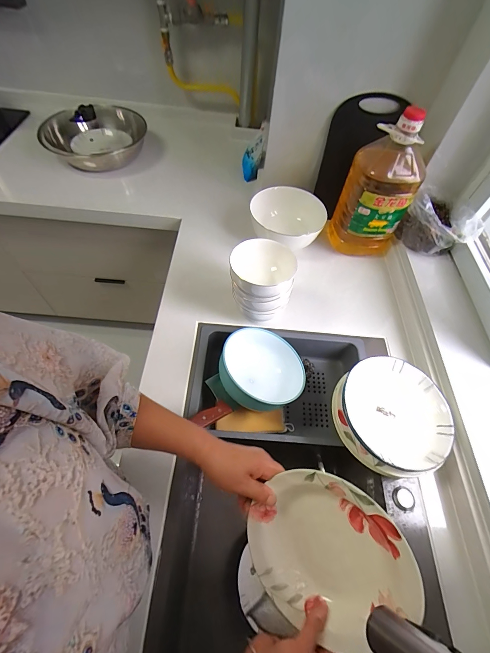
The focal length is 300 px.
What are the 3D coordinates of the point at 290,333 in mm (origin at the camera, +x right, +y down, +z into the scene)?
(108, 17, 721)

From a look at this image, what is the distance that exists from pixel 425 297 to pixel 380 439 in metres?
0.560

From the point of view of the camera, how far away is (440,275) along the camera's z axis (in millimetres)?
842

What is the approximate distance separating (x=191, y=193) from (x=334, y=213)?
1.938ft

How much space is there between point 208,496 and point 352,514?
47.8 centimetres

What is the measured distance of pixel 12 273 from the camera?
3.822 ft

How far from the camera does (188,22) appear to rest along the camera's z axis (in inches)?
33.28

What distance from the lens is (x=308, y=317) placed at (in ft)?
2.819

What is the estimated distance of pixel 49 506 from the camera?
22.7 centimetres

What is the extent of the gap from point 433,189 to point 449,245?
0.503 feet

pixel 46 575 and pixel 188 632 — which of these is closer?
pixel 46 575

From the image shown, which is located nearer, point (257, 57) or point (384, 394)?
point (384, 394)

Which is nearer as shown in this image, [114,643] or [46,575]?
[46,575]

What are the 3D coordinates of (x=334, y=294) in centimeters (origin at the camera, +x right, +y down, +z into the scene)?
(27.3, -9.9, 92.9)

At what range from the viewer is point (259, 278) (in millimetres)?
615

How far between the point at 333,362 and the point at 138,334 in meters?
1.194

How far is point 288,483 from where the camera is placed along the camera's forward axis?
401 millimetres

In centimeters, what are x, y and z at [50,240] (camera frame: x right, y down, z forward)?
(-67.8, -29.7, 105.3)

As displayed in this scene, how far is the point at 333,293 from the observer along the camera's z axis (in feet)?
3.045

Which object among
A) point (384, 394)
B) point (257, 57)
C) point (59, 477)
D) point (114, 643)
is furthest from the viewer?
point (257, 57)

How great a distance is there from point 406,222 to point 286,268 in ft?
1.326

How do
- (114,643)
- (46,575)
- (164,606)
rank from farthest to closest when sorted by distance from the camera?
(164,606), (114,643), (46,575)

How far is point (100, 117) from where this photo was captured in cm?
102.0
